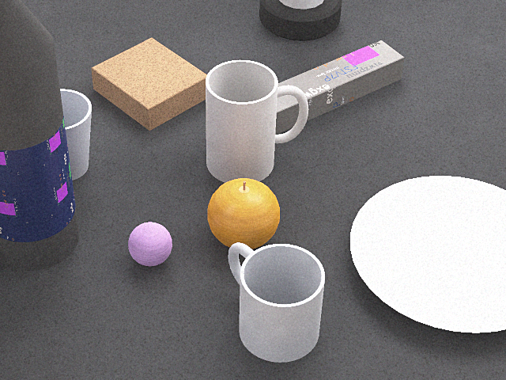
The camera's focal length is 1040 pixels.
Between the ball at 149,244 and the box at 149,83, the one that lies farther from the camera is the box.
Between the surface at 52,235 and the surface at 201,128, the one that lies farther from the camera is the surface at 201,128.
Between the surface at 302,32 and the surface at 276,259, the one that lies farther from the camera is the surface at 302,32.
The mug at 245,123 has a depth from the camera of 104.6 cm.
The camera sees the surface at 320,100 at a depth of 117.6 cm.
